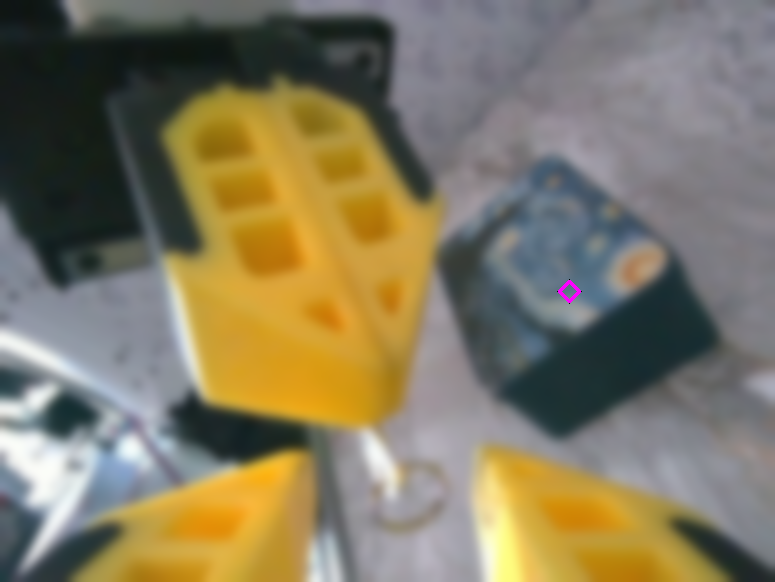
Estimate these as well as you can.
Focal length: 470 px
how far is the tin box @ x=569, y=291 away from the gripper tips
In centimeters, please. 21.2 centimetres
